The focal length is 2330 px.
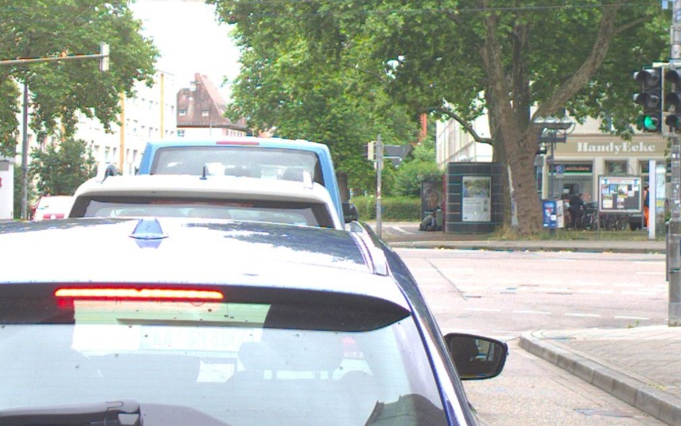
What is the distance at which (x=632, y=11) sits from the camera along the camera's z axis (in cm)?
7497

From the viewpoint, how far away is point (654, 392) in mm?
17716

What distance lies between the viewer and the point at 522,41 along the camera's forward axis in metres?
76.6

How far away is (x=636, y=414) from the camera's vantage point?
17176 millimetres

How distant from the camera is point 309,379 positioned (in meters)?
5.11

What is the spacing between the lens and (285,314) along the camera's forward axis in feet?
15.1

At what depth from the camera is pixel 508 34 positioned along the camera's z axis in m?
76.1

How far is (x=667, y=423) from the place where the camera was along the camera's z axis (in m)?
16.6
